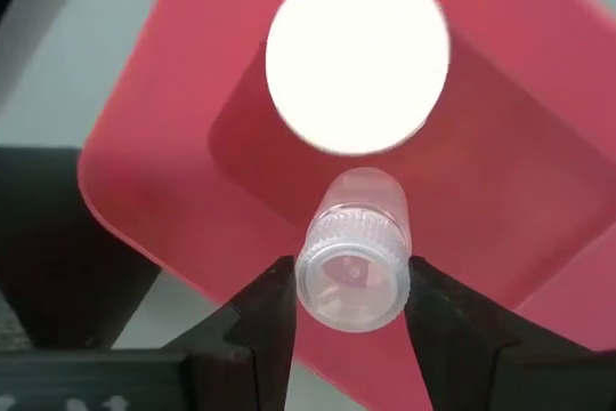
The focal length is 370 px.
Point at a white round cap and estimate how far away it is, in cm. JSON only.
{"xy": [357, 51], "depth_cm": 9.5}
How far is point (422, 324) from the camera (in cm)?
8.8
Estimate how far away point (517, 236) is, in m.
0.18
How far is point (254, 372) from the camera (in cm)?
6.0
